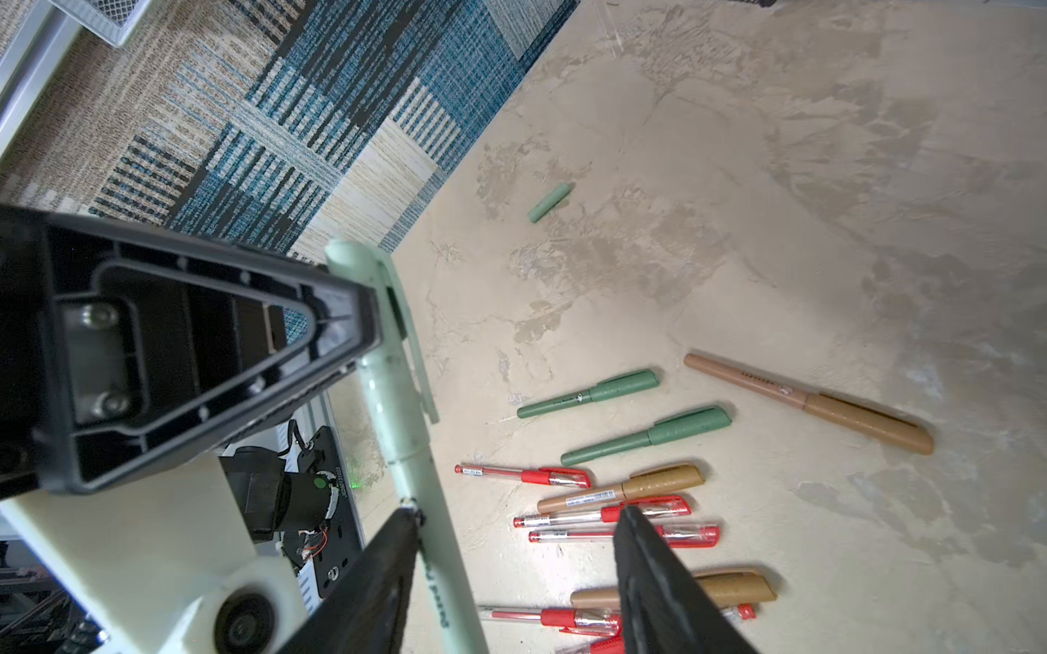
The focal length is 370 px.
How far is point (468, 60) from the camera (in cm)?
58.0
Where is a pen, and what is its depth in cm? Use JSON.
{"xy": [656, 507], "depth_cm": 27.0}
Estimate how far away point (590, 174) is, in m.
0.426
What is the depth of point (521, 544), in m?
0.325
